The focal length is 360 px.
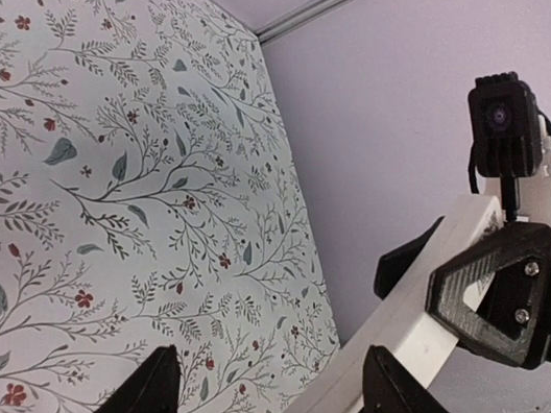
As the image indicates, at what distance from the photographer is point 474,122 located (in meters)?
0.165

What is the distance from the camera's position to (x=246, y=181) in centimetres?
48.2

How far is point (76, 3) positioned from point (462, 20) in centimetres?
64.6

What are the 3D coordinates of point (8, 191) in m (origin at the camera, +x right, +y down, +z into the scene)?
(-0.181, -0.007, 0.196)

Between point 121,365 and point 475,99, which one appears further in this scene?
point 121,365

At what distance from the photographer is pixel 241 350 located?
1.194ft

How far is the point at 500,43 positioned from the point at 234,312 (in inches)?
25.08

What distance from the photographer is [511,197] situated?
162mm

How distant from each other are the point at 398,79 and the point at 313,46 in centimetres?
20.1

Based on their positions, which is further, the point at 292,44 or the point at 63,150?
the point at 292,44

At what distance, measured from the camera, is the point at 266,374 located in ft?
1.271

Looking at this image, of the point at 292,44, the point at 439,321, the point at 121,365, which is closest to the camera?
the point at 439,321

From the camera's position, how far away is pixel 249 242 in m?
0.444

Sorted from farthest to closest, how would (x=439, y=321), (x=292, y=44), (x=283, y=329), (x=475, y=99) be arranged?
(x=292, y=44)
(x=283, y=329)
(x=475, y=99)
(x=439, y=321)

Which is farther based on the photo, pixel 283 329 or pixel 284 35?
pixel 284 35

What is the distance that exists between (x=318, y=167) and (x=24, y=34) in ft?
1.818

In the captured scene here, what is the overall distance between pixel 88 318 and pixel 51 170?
11.3cm

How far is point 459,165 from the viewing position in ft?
1.848

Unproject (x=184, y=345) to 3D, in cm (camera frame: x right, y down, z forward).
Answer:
(-8.1, 12.6, 29.8)

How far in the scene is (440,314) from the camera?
10.6cm

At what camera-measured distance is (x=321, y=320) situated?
553 millimetres

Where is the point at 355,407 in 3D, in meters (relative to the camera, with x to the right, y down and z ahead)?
(0.024, 0.061, 0.095)

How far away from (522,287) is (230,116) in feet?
1.427
